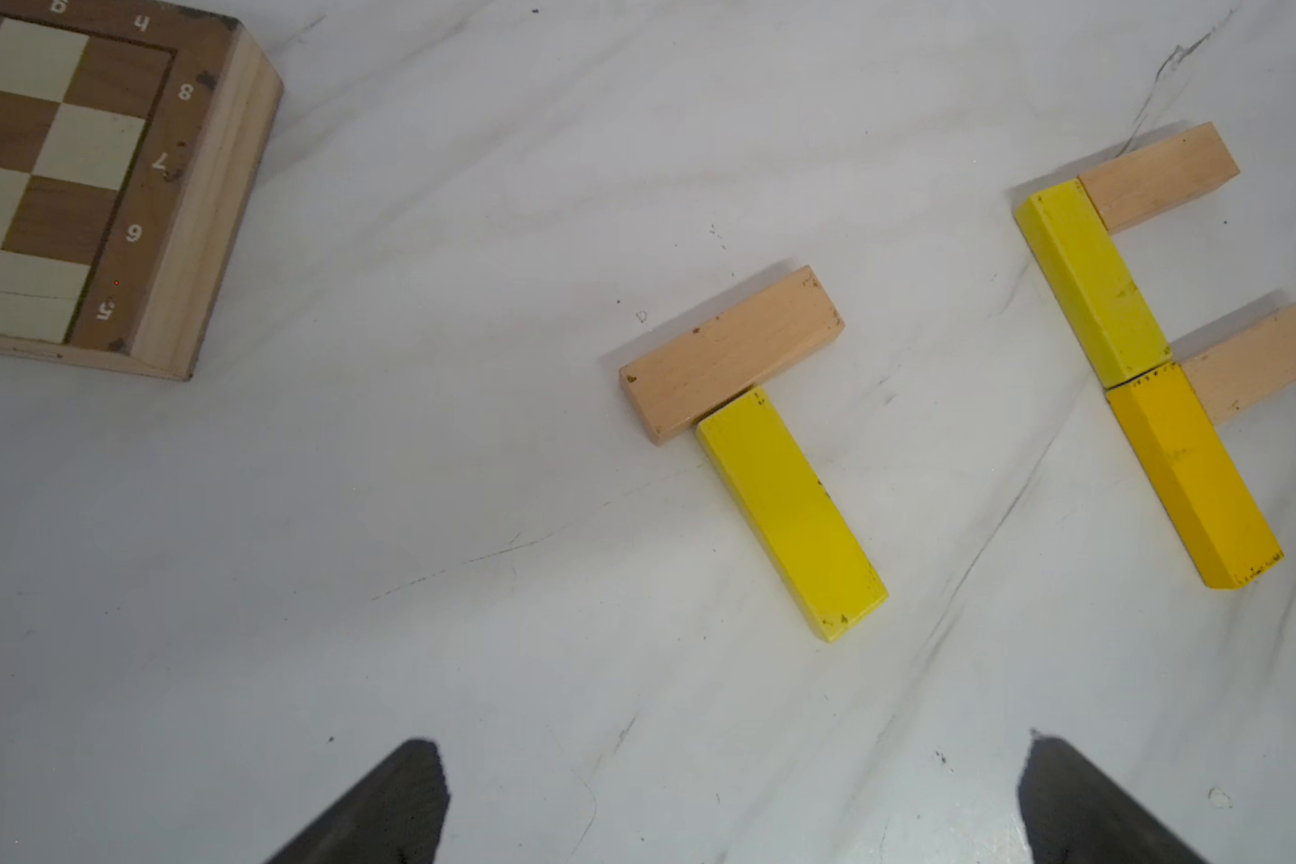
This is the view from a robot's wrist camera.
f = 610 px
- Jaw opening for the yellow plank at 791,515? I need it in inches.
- I'd say 1.2 inches.
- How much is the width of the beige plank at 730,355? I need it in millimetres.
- 30 millimetres
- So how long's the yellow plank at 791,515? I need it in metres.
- It comes to about 0.089 metres.
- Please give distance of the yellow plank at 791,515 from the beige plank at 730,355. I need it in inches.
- Just about 2.4 inches.
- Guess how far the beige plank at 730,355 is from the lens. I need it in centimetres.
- Close to 23.6 centimetres.
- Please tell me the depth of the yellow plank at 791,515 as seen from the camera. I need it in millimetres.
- The camera is 225 millimetres from the yellow plank at 791,515.
